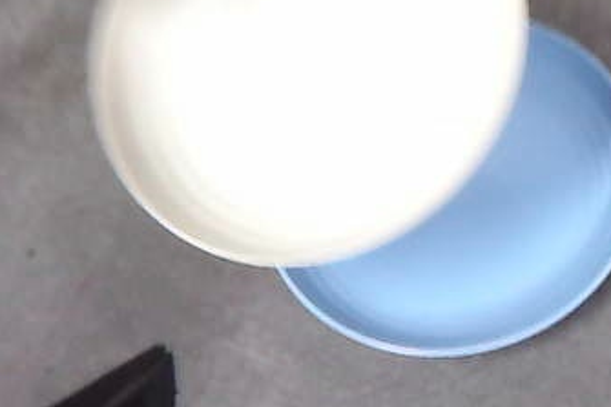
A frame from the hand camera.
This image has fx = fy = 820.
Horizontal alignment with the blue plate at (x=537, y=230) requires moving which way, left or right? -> right
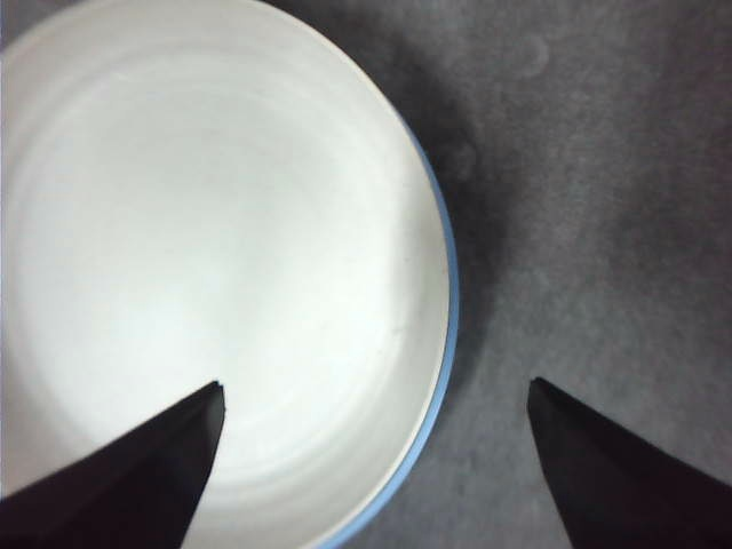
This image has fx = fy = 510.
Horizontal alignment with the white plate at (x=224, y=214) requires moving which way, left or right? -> left
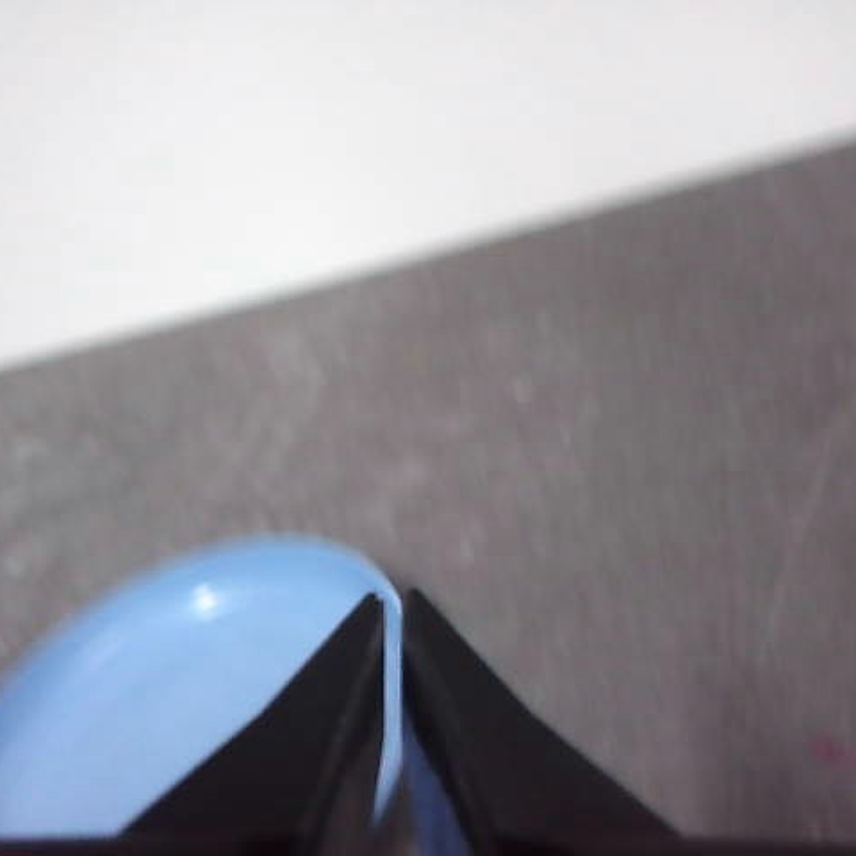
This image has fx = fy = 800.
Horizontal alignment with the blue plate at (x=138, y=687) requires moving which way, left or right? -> left
